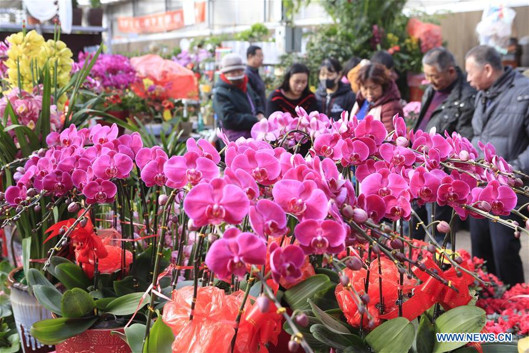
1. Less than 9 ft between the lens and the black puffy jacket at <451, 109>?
no
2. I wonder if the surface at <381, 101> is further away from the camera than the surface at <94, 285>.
yes
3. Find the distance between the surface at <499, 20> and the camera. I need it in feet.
22.4 ft
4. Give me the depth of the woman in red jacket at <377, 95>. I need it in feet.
16.0 ft
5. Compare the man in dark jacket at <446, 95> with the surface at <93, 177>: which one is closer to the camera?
the surface at <93, 177>
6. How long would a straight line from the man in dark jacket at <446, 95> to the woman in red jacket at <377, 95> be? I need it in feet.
1.4 ft
